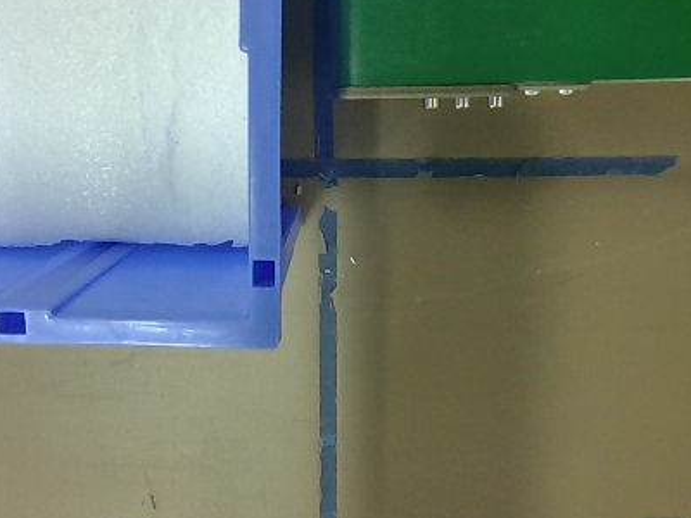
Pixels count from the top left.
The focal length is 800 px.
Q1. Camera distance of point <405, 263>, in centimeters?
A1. Its depth is about 43.7 cm.

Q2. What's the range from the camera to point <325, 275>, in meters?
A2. I'd estimate 0.438 m.

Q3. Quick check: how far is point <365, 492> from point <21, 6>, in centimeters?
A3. About 31.7 cm apart.

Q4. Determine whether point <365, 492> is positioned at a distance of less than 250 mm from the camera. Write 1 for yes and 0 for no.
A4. 0

